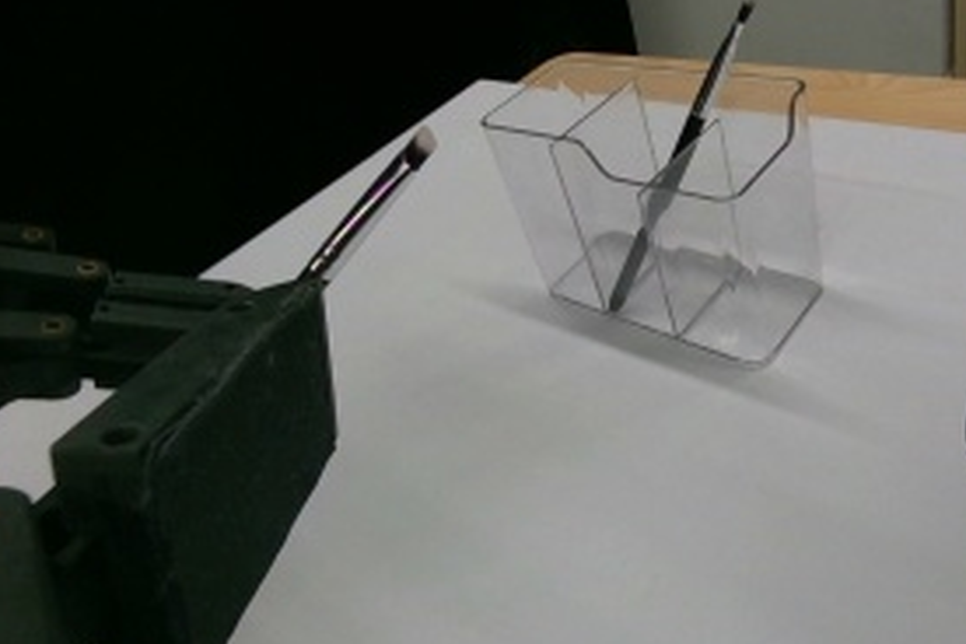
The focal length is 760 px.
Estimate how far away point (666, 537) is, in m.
0.264
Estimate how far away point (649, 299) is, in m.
0.333
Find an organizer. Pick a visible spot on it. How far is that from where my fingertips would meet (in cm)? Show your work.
Where the fingertips would meet: pixel (643, 309), depth ≈ 11.2 cm
Organizer: pixel (715, 208), depth ≈ 26.8 cm
Forward = object depth − fingertip depth = 26.8 − 11.2 = 15.6 cm
Right of the fingertips ≈ 3.8 cm
Down from the fingertips ≈ -2.6 cm
Distance = √(forward² + right² + down²) = √(15.6² + 3.8² + (-2.6)²) = 16.3 cm
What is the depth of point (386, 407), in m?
0.356
